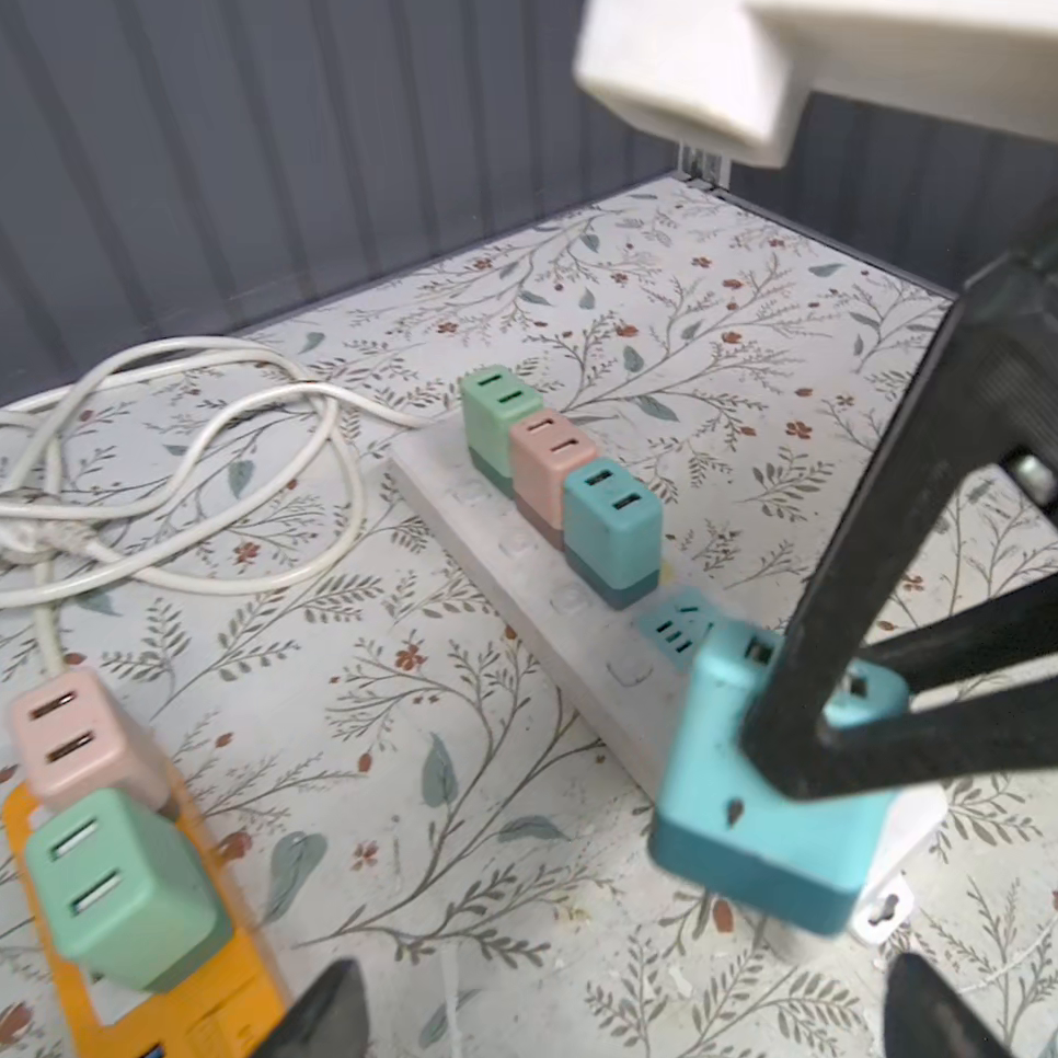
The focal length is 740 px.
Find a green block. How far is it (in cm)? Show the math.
Position in the image: (136, 921)
Edge pixels: (71, 806), (173, 984)
Size in pixels = √((173 − 71)² + (984 − 806)²) = 205 px
True size ≈ 5.6 cm
Distance from the camera = focal length × true size ÷ size in pixels = 740 × 5.6 ÷ 205 = 20.2 cm
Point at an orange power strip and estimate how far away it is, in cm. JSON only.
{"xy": [187, 1035], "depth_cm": 21.2}
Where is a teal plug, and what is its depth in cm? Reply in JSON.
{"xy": [779, 853], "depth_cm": 13.8}
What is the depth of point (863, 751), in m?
0.122
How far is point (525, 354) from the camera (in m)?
0.502
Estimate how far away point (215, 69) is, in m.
0.463
